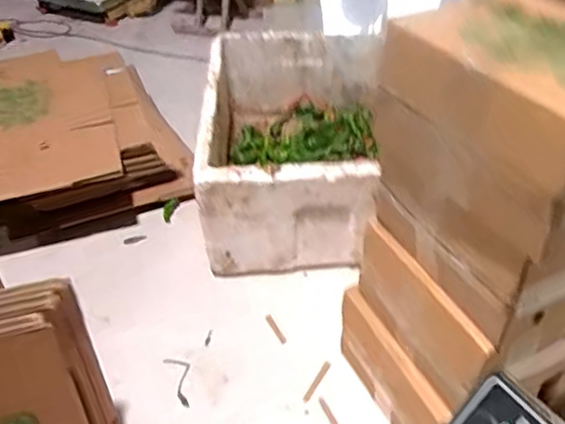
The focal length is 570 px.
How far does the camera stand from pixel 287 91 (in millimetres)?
1465

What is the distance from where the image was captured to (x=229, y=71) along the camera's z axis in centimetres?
143.5

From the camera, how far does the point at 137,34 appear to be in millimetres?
2018

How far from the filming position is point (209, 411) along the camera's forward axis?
91.5cm

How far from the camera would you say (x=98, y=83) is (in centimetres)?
135.4

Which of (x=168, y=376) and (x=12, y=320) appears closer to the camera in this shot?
(x=12, y=320)

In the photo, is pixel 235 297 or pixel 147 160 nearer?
pixel 235 297

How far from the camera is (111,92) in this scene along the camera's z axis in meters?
1.33

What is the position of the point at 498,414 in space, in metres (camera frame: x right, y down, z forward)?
(0.189, 0.176, 0.489)

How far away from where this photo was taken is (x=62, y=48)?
195.6 cm

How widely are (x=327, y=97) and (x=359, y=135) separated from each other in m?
0.14

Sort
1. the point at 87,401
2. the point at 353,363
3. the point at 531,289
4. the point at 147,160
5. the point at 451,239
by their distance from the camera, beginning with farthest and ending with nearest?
the point at 147,160
the point at 353,363
the point at 87,401
the point at 451,239
the point at 531,289

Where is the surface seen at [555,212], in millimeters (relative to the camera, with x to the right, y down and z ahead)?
(239, 0, 481)

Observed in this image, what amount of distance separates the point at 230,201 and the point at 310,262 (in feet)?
0.74

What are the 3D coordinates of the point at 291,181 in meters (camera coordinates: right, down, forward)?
(0.018, -0.053, 0.972)

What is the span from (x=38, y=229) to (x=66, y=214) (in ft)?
0.20

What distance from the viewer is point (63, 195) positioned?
46.71 inches

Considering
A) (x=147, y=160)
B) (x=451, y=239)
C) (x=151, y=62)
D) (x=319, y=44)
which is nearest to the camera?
(x=451, y=239)

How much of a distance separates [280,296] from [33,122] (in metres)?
0.63

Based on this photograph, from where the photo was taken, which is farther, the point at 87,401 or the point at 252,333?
the point at 252,333

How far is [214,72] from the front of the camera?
1210 millimetres

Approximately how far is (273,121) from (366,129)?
25.5 cm

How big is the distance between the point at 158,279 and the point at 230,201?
27.2 cm
